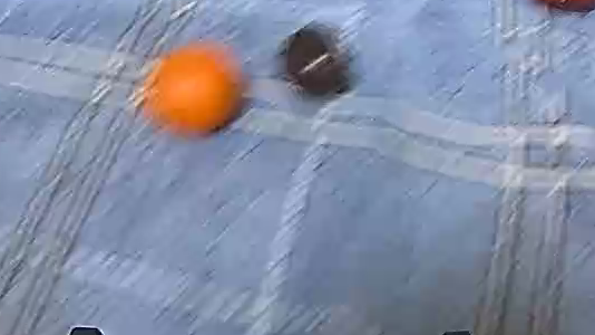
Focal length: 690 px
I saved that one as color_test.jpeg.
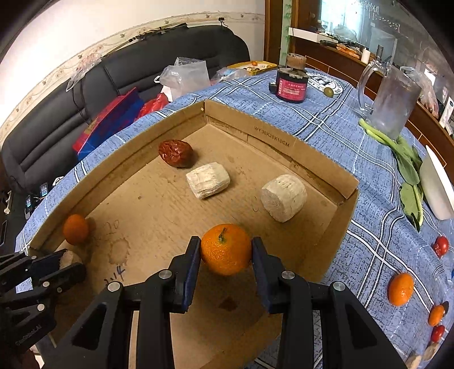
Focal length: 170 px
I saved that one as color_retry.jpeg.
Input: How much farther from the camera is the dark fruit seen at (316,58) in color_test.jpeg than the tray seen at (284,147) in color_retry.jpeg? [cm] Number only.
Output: 7.5
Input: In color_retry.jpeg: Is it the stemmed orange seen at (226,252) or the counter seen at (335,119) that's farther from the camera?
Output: counter
